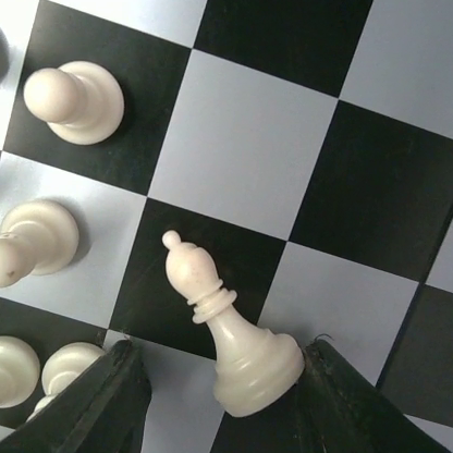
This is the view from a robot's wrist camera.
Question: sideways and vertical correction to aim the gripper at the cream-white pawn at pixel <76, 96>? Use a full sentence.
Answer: Before approaching the cream-white pawn at pixel <76, 96>, the arm must first move 0.023 m to the left and 0.059 m up.

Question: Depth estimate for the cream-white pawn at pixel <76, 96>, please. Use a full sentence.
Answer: As far as I can tell, the cream-white pawn at pixel <76, 96> is 0.068 m from the camera.

